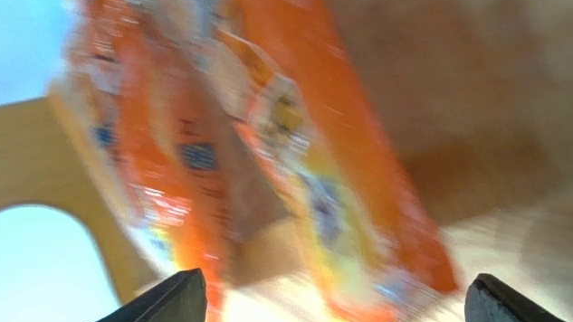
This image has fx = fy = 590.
What's the camera's distance to the point at (396,304)? (Unit: centimetres) Answer: 13.3
What's the camera's distance to the point at (12,288)? (Unit: centimetres) Answer: 43.7
What's the camera's distance to the point at (263,233)? (Unit: centimetres) Answer: 23.3
What's the camera's distance to the point at (500,61)? (Unit: centimetres) Answer: 13.8
